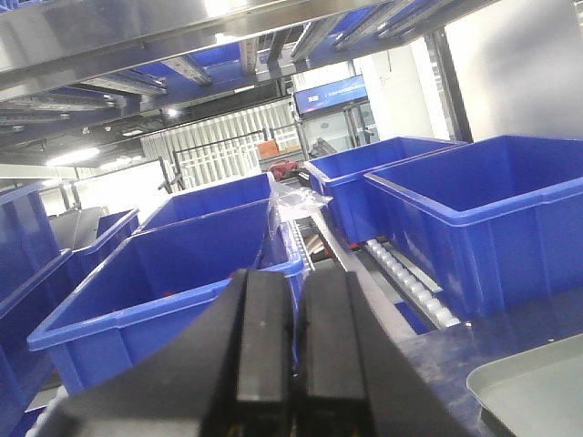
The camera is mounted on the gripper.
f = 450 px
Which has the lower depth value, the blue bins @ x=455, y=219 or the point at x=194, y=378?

The point at x=194, y=378

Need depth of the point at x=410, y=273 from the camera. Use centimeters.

81.7 cm

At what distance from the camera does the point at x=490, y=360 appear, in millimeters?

554 mm

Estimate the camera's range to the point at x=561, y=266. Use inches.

23.6 in

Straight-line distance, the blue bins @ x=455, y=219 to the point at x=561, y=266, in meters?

0.159 m

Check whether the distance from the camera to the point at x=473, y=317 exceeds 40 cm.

Yes

